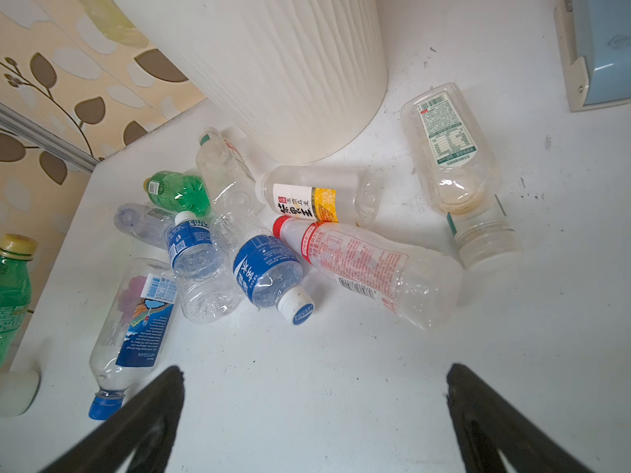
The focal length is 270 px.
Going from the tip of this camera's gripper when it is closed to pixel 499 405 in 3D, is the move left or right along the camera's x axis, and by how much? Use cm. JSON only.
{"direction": "right", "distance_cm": 5.1}

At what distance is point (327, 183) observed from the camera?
268mm

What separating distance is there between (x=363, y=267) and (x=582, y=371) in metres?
0.158

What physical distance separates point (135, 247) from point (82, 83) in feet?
1.359

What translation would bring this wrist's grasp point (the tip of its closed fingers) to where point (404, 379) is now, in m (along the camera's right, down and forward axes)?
(0.075, 0.064, 0.129)

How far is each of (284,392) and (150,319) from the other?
0.674ft

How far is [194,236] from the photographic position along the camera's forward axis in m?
0.340

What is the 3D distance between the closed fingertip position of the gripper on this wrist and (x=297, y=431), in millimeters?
195

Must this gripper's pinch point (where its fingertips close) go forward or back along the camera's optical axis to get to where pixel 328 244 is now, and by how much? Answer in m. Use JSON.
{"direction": "forward", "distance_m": 0.148}

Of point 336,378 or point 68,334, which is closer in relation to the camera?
point 336,378

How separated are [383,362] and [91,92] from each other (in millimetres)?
822

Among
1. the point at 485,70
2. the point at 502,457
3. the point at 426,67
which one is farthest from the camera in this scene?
the point at 426,67

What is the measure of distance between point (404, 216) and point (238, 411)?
0.851ft

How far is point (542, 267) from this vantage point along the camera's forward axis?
210 millimetres

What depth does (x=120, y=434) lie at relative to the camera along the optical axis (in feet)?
0.218

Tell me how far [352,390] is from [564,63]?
357 millimetres

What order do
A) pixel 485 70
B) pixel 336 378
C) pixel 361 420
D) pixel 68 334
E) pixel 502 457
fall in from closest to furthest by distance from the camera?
1. pixel 502 457
2. pixel 361 420
3. pixel 336 378
4. pixel 485 70
5. pixel 68 334

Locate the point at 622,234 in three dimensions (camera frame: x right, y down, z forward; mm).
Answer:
(229, -2, 195)

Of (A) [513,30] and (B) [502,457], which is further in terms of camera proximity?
(A) [513,30]

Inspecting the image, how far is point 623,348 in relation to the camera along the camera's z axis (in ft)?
0.574

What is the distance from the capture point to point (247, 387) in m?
0.288

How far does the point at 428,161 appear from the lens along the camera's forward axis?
22.7 cm

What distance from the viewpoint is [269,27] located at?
0.217 metres

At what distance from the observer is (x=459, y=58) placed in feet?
1.058

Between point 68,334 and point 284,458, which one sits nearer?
point 284,458

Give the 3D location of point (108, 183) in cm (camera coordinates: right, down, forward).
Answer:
(-52.5, -12.8, 67.2)

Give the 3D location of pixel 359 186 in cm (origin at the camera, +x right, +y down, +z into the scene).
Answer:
(4.2, -4.5, 25.2)
